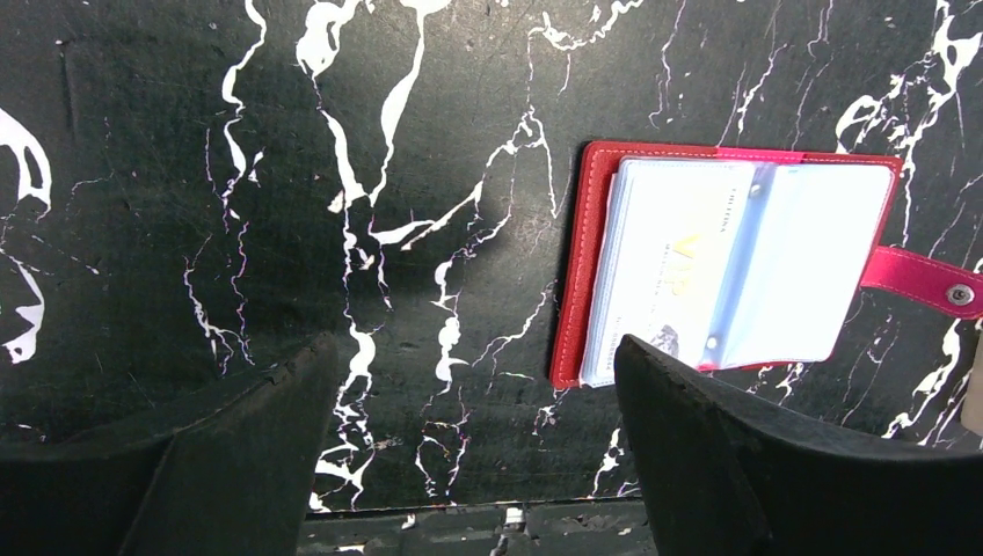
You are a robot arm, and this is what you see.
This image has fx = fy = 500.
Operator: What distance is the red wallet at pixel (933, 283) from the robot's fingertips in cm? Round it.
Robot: 23
